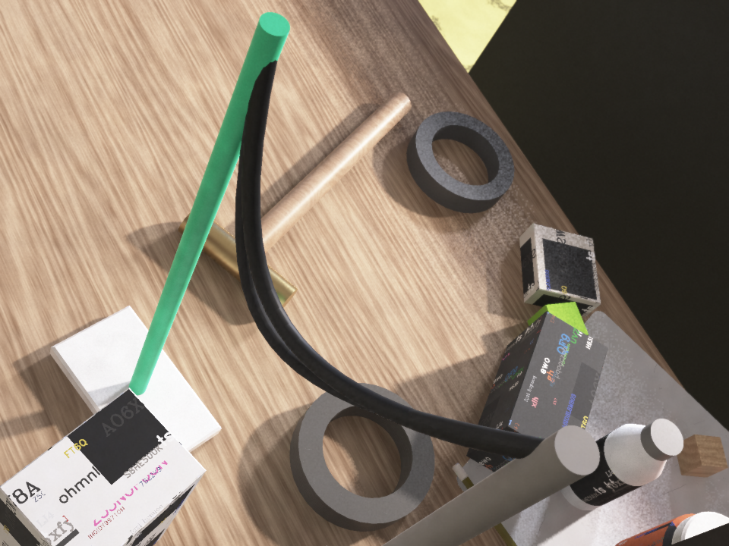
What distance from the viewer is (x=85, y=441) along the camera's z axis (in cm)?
48.4

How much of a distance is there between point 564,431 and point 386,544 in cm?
17.7

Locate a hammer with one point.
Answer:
[307, 192]

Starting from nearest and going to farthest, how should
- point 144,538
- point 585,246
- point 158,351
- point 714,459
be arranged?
point 144,538, point 158,351, point 714,459, point 585,246

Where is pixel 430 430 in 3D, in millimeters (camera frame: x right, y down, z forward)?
(30, 71, 397)

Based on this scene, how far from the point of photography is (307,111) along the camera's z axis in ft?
2.892

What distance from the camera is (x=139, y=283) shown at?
2.365ft

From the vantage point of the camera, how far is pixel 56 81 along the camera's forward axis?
2.596 ft

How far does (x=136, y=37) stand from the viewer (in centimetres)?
85.0

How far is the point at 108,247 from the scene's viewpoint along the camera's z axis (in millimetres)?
728

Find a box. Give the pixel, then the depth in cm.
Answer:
[559,268], 85.7 cm

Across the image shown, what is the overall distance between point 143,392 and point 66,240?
0.152m

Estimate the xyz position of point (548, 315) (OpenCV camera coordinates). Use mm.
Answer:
(160, 37, 763)

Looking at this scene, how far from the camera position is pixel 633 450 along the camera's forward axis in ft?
2.266

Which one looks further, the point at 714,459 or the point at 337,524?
the point at 714,459

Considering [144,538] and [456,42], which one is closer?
[144,538]

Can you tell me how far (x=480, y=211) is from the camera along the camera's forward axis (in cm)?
89.4

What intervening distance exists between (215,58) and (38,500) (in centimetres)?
53.0

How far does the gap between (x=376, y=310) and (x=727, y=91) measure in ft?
2.093
